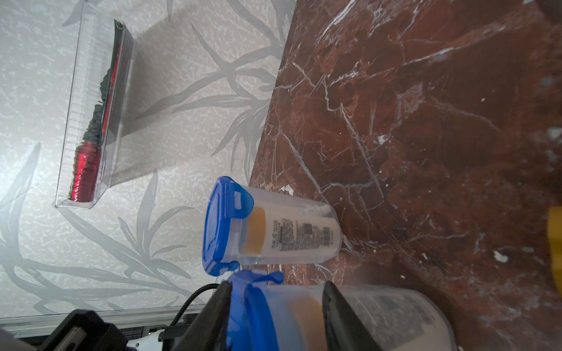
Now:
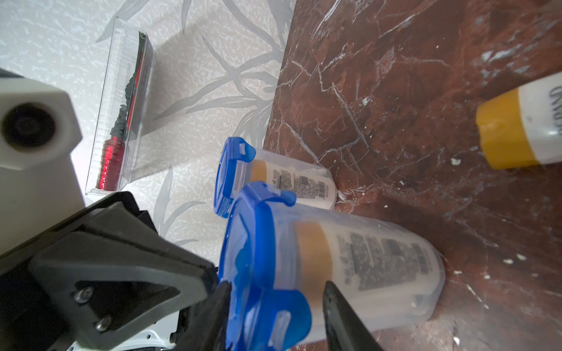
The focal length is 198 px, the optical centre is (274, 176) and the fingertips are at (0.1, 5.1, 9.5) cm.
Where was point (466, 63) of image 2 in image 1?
[524, 133]
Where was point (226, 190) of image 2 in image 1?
[217, 253]
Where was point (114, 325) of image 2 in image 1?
out of view
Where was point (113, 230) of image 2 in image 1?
out of view
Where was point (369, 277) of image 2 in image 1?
out of view
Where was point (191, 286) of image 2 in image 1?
out of view
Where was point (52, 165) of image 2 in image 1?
out of view
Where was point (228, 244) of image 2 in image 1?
out of view
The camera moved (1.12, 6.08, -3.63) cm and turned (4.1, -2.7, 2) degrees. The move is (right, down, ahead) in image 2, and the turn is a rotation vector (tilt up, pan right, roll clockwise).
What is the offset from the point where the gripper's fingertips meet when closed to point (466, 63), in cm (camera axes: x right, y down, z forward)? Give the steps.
Same point in image 1: (524, 133)
Lens distortion: small
With the camera's turn undone = (524, 133) rotated by (-4.1, 2.7, -2) degrees = (544, 136)
Shift in x = 544 - 466 = 78 px
Pixels from centre = 544 - 274 = 270 px
Depth = (focal length · move right - pixels from centre · move ahead) / shift = (198 · 1.12 - 270 · (-3.63)) / 78 = (221.76 - (-980.1)) / 78 = 1201.86 / 78 = 15.4 cm
Right of the camera ≈ 15.0 cm
Down from the camera ≈ -8.3 cm
From the fingertips = (right, down, depth) - fingertips = (15.0, -8.3, 15.4) - (0.1, 5.1, 9.5) = (14.9, -13.4, 5.9) cm
Between the fingers? no
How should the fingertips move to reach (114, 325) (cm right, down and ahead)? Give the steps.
Same point in image 1: out of view, so can't triangulate
Estimated depth ≈ 11.2 cm
Right of the camera ≈ -9.1 cm
Down from the camera ≈ 7.9 cm
From the fingertips = (right, down, depth) - fingertips = (-9.1, 7.9, 11.2) - (0.1, 5.1, 9.5) = (-9.2, 2.8, 1.7) cm
Between the fingers? no
